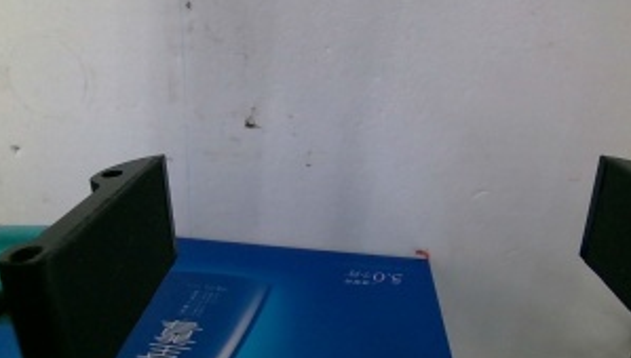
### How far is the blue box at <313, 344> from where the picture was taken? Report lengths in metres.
0.213 m

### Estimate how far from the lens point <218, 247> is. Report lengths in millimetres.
298 mm

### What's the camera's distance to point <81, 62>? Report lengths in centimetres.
27.8 cm

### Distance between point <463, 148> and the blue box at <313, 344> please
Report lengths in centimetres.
14.1 cm

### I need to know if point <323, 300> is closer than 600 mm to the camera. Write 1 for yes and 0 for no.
1

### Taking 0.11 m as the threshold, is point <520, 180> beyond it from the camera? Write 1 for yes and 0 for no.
1

